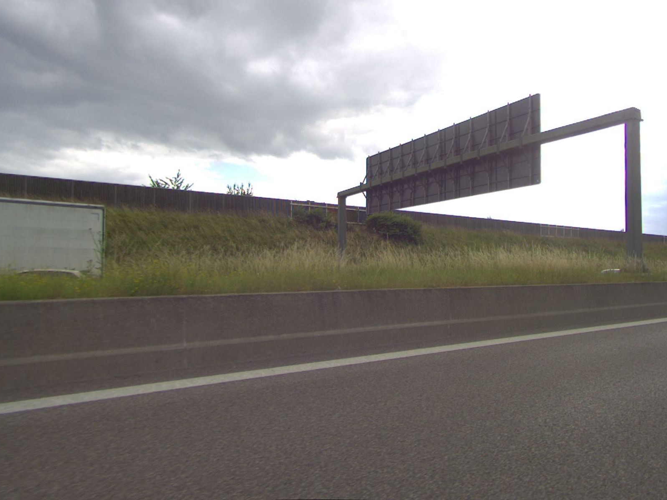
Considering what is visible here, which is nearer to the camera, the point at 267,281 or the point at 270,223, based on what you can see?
the point at 267,281

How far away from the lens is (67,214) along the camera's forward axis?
1583 centimetres

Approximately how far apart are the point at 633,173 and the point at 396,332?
1456 centimetres

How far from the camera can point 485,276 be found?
948 cm

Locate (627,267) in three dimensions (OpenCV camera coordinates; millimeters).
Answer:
(9258, 535, 13183)

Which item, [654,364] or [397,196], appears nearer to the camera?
[654,364]

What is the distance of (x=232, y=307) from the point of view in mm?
5779

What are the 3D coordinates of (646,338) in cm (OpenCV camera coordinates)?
(581, 158, 776)

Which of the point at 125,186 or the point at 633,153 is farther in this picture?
the point at 125,186

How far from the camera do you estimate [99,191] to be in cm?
3277

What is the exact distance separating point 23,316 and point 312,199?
38993 millimetres

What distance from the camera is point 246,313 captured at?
588 centimetres

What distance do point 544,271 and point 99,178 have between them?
110 ft

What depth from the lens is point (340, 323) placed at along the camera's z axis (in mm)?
6718

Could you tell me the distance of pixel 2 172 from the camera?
29515 mm

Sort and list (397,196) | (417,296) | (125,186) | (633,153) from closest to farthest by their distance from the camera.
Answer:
(417,296) < (633,153) < (397,196) < (125,186)

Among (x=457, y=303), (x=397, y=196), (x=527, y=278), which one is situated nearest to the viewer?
(x=457, y=303)

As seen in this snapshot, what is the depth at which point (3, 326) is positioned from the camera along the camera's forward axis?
14.4 feet

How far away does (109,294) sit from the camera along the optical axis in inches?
199

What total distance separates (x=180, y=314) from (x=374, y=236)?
37862 millimetres

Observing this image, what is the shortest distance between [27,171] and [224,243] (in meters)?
15.3

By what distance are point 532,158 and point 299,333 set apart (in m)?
18.3

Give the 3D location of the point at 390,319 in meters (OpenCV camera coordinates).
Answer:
(1.00, 1.18, 7.23)
